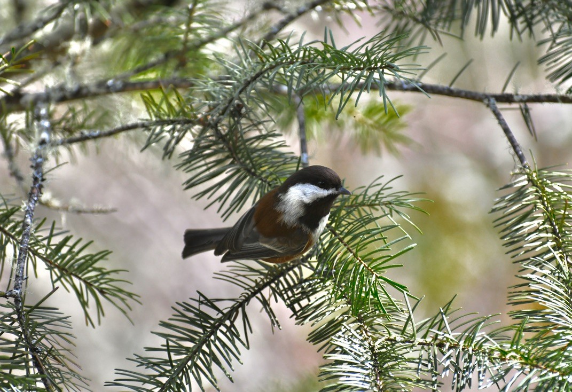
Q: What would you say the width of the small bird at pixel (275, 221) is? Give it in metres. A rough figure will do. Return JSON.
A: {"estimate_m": 0.04}
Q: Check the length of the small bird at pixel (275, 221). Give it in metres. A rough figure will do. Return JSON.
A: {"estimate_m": 0.11}
